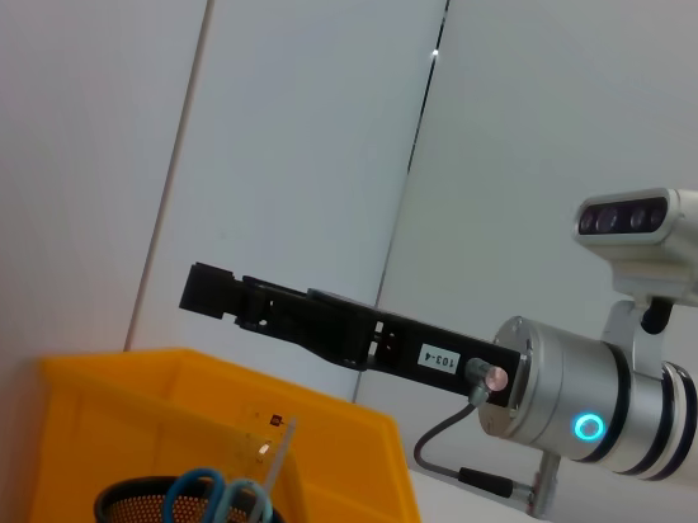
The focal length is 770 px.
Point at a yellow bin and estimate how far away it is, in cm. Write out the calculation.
Position in the image: (141, 413)
Edge pixels: (43, 436), (397, 436)
Span in pixels = 397 - 43 = 354 px
True span ≈ 22.2 cm
Distance from the camera = focal length × true span / span in pixels = 770 × 22.2 / 354 = 48.3 cm
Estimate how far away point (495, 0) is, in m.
0.870
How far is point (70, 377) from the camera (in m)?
0.465
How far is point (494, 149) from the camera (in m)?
0.869
